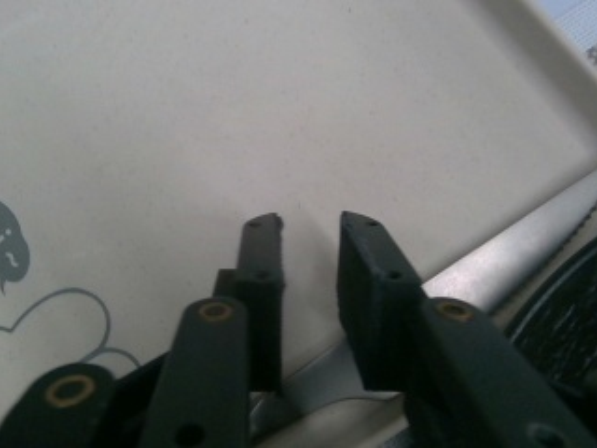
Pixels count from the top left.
less depth (the spot at (27, 43) vs the knife at (521, 243)): knife at (521, 243)
depth reading for the spot at (183, 340) (cm): 6.2
est. distance the spot at (375, 211) to the knife at (521, 243) (cm): 4.2
the spot at (83, 223) depth (cm): 13.4
